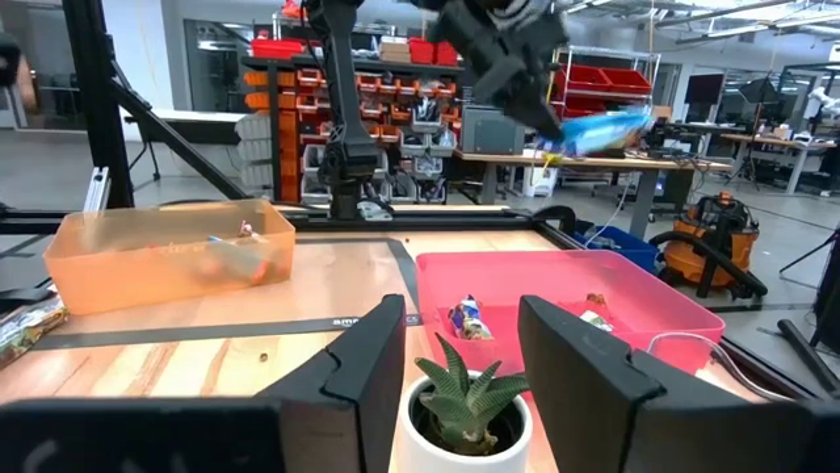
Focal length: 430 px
Does the pink bin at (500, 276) lie on the left-hand or right-hand side of the gripper?
=> Right.
Give the along-axis distance from the fingertip plane to the pink bin. (in meters)
=> 0.372 m.
